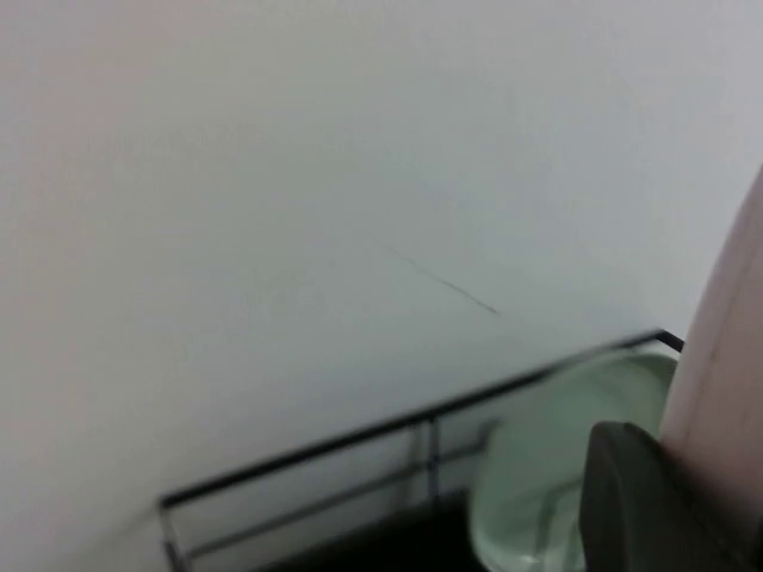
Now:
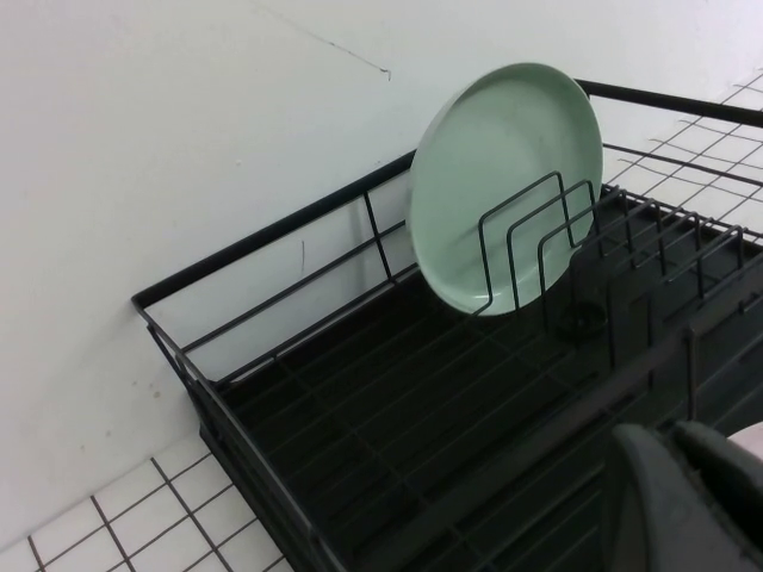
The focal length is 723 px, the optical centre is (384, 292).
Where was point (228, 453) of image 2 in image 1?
out of view
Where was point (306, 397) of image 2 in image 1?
out of view
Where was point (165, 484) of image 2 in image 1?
out of view
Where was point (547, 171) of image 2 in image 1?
hidden
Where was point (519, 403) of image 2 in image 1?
out of view
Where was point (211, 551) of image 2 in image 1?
out of view
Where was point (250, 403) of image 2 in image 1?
out of view
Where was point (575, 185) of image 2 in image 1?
hidden
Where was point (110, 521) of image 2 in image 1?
out of view
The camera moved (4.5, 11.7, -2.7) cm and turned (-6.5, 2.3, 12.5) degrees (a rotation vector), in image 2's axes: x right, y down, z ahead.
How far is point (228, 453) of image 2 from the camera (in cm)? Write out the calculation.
Match in image 1: out of view, so can't triangulate
Estimated depth ≈ 55.0 cm
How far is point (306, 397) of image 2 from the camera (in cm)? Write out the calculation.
Match in image 1: out of view, so can't triangulate
Estimated depth ≈ 59.1 cm
